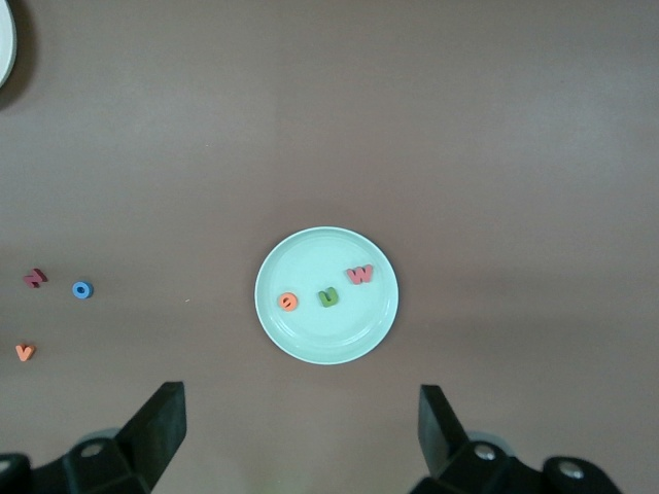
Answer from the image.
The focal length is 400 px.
Question: What is the forward (approach-axis) distance from the jaw tips to the blue plate at (310, 262)? Tell me briefly.
Answer: 39.8 cm along the approach axis.

